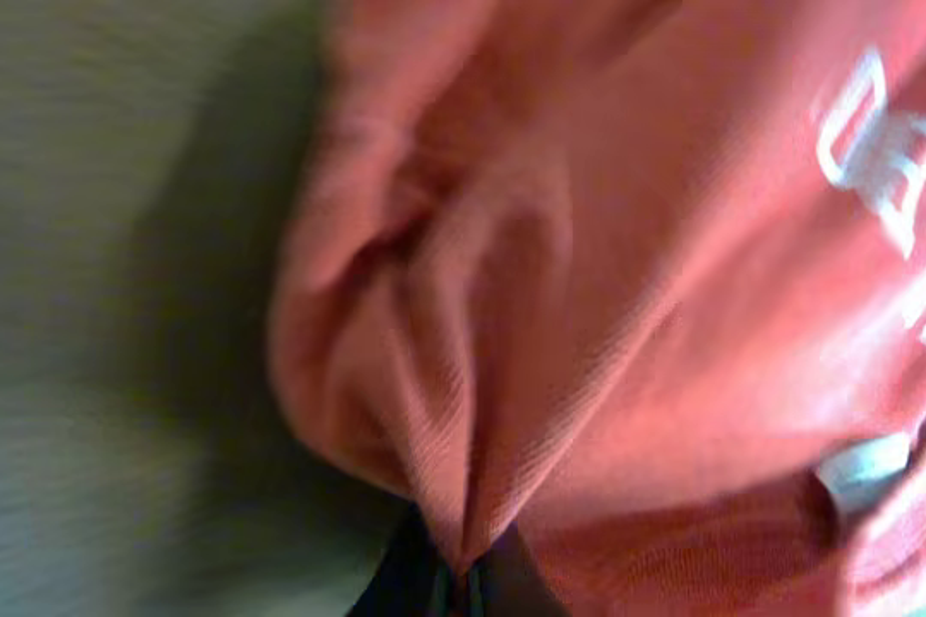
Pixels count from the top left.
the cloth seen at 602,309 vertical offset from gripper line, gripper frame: up by 0.025 meters
